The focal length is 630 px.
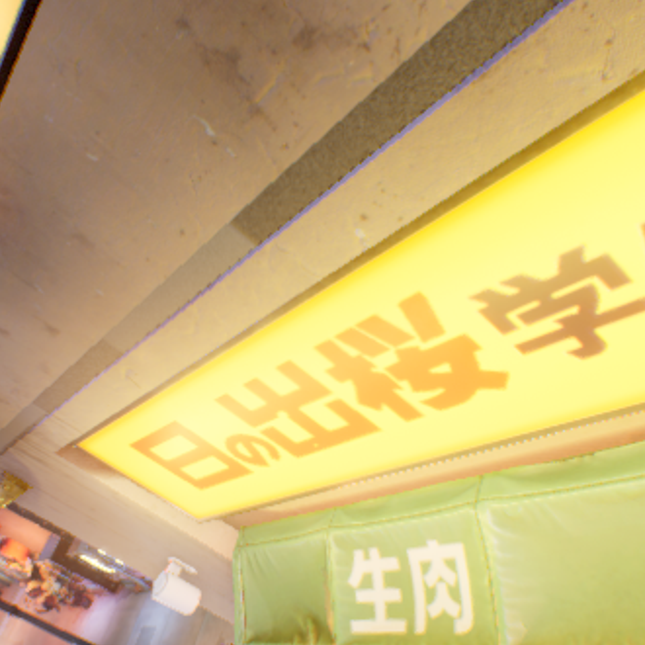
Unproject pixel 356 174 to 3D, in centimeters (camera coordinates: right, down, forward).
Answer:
(9, -48, 230)

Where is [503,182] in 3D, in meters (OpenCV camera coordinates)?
(0.58, -0.44, 2.35)

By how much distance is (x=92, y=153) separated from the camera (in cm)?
247

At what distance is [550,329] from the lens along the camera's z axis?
2770mm

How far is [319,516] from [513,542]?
165 centimetres

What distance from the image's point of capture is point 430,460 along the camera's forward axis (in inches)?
145

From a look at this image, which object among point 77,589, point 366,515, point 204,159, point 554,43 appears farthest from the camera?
point 77,589

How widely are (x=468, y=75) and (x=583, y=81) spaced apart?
0.30m

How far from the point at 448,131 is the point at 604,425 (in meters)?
1.94

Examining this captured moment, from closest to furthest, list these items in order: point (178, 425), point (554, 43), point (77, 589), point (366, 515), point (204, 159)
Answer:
point (554, 43) < point (204, 159) < point (178, 425) < point (366, 515) < point (77, 589)

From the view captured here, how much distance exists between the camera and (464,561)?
12.5 feet

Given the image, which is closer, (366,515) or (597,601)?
(597,601)

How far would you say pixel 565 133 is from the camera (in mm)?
2196

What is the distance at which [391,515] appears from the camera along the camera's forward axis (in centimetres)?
424

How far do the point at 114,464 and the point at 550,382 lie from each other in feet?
11.2

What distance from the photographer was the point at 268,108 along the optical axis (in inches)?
86.3

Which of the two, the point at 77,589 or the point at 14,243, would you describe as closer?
the point at 14,243

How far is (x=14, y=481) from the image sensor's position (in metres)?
5.36

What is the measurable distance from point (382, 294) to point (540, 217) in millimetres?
686

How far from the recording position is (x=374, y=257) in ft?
8.86

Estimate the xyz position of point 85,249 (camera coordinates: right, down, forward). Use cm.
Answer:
(-112, -34, 288)

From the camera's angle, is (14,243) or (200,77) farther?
(14,243)

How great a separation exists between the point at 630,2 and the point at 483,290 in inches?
43.3
